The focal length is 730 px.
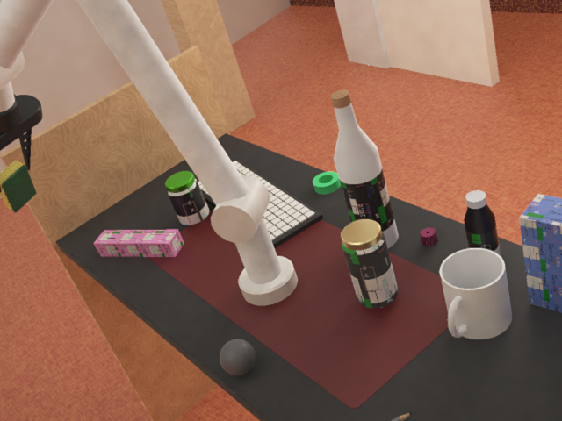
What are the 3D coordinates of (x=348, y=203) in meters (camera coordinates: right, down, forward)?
(0.117, -0.013, 1.272)

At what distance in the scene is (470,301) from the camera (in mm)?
1038

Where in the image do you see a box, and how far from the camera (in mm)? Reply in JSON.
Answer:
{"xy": [139, 243], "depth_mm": 1485}

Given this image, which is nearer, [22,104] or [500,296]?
[500,296]

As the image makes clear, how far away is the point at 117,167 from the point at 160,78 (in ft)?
2.202

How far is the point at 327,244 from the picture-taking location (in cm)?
136.8

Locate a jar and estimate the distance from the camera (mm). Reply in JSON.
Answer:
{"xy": [187, 198], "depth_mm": 1511}

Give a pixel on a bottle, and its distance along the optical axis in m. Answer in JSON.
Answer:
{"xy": [361, 171], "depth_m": 1.214}

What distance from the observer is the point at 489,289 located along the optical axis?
1.026 metres

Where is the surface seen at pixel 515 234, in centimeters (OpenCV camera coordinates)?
(73.1, 7.5, 229.0)

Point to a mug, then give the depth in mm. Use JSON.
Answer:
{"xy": [477, 304], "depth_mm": 1039}

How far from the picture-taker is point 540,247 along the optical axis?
102.8cm

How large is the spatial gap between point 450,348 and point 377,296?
147mm

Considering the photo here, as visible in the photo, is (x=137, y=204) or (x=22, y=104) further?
(x=137, y=204)

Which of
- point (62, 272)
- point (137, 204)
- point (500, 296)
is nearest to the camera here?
point (500, 296)

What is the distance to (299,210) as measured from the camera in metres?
1.454

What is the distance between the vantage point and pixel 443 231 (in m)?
1.306

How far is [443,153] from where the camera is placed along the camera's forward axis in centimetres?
277.8

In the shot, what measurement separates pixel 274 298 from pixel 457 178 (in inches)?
60.09

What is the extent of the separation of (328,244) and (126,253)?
440 millimetres

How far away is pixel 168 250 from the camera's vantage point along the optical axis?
1468 mm
